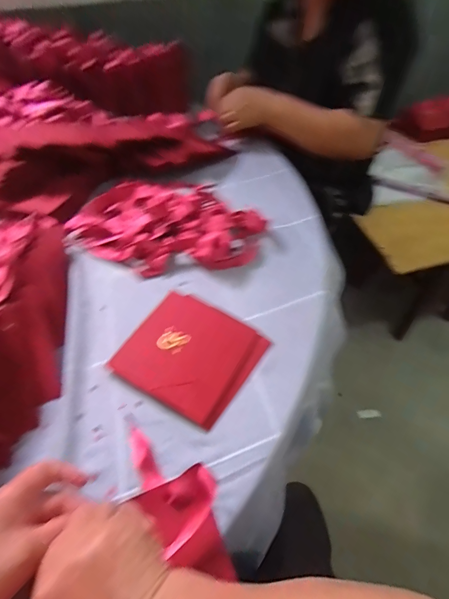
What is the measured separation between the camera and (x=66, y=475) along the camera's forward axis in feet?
0.97

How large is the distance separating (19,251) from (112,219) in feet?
0.57

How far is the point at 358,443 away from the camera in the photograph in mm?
1209

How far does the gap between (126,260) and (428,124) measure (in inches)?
65.16

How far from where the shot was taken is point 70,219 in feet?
1.86

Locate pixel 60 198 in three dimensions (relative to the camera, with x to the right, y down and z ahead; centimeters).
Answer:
(-30.6, -18.9, 61.3)

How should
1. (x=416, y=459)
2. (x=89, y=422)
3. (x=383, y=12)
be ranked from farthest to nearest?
(x=416, y=459) > (x=383, y=12) > (x=89, y=422)

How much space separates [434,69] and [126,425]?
1.56 metres

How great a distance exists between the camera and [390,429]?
3.815ft

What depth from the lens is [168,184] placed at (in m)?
0.67

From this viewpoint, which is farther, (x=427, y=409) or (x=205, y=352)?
(x=427, y=409)

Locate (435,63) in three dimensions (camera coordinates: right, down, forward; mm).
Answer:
(771, -860, 1197)

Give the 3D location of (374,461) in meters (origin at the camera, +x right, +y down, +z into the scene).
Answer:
(0.532, 0.572, 1.161)

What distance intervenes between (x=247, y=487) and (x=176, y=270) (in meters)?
0.31

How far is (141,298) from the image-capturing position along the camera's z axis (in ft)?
1.62

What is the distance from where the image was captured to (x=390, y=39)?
691mm

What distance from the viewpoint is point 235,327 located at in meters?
0.43

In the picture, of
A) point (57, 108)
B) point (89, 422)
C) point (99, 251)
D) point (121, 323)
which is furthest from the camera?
point (57, 108)

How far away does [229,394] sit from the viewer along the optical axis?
384 mm

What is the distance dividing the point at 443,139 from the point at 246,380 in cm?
173.4

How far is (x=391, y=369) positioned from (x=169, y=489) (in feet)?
3.81

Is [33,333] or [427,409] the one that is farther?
[427,409]

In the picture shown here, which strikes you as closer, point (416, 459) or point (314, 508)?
point (314, 508)
